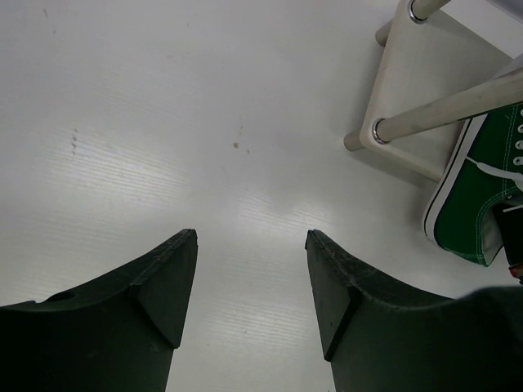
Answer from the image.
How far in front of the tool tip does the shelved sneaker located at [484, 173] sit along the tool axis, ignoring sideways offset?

16.9 cm.

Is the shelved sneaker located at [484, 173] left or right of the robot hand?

Right.

